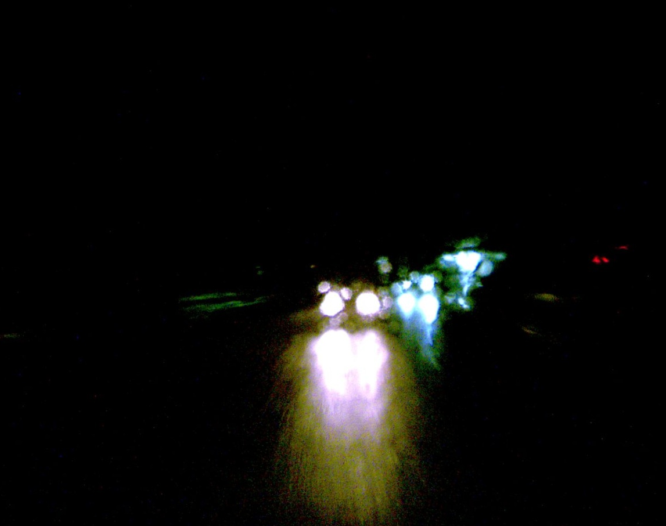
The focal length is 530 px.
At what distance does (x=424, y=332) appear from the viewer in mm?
14983

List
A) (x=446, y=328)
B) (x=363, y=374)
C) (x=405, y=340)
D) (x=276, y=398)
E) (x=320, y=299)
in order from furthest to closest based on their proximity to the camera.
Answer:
(x=320, y=299) > (x=446, y=328) > (x=405, y=340) > (x=363, y=374) > (x=276, y=398)

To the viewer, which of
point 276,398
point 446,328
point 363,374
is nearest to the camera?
point 276,398

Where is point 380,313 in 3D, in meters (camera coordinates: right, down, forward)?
(1.62, 1.73, 18.35)

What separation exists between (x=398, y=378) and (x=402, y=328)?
8013 millimetres

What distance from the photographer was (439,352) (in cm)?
1143

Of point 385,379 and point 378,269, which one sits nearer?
point 385,379

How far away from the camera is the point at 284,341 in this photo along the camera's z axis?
13.7 m

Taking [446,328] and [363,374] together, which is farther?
[446,328]

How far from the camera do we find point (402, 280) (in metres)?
63.1

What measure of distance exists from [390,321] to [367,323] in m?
1.00

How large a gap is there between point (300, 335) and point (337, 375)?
6425 millimetres

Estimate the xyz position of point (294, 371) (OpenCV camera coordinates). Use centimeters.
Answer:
(-71, 196, 950)

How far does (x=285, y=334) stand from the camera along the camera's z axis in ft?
50.2

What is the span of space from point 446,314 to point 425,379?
41.5ft

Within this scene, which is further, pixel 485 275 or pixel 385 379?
pixel 485 275

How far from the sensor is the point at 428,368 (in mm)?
9462

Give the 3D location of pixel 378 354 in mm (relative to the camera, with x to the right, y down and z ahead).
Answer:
(972, 1936, 11244)

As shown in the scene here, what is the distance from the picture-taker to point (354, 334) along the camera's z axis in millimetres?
14900

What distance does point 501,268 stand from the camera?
212ft

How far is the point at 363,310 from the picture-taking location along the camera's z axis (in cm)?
1820

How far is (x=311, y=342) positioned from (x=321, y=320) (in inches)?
241

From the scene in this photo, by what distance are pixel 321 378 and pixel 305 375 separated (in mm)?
521
